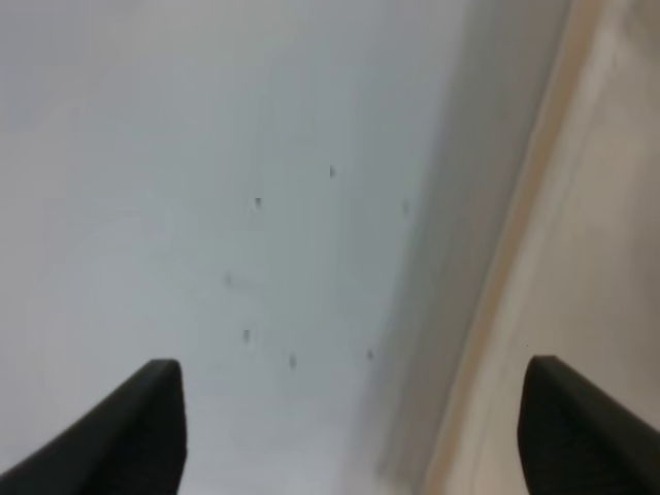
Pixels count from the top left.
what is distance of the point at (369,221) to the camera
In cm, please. 25.4
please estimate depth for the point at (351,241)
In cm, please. 25.6
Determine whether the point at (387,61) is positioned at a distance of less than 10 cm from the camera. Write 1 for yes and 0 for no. 0
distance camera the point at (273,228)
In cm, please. 25.3
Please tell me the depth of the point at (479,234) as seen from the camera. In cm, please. 25.9
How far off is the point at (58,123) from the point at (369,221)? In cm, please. 12.5
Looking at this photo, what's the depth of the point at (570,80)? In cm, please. 24.1
